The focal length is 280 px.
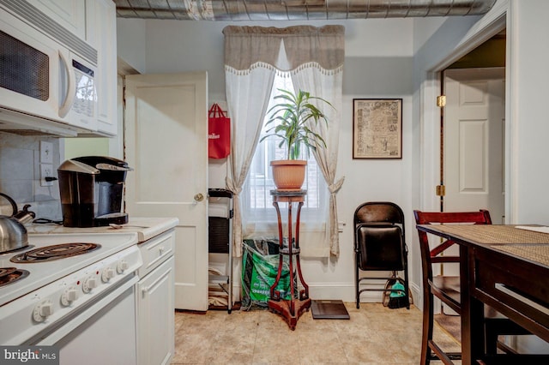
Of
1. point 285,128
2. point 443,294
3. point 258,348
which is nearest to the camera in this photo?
point 443,294

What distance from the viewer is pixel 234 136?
2.60 meters

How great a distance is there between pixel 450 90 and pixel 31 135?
10.0ft

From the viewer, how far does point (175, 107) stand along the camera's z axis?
248 cm

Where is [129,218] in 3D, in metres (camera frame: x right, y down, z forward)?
(-0.93, 0.23, 1.76)

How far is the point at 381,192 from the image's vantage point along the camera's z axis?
8.87 feet

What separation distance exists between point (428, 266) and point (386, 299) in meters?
1.19

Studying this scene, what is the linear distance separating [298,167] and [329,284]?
1231mm

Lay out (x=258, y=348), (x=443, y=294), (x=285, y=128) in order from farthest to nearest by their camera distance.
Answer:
1. (x=285, y=128)
2. (x=258, y=348)
3. (x=443, y=294)

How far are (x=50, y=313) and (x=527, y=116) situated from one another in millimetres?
2191

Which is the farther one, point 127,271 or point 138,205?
point 138,205

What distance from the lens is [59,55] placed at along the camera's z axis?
122cm

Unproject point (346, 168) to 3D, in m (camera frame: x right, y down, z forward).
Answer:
(0.71, -0.14, 2.70)

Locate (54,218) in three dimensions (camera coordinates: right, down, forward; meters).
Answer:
(-1.33, 0.21, 1.67)

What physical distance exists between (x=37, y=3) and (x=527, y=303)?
2099 mm

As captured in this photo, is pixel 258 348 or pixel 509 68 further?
pixel 258 348

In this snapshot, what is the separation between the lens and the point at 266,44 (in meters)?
2.60

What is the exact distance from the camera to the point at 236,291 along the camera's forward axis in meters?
2.64

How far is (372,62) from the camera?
2678mm

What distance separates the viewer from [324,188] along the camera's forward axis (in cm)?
265

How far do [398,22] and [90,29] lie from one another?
259 cm

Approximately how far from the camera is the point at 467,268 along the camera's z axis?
3.76ft

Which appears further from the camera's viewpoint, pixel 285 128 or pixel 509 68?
pixel 285 128
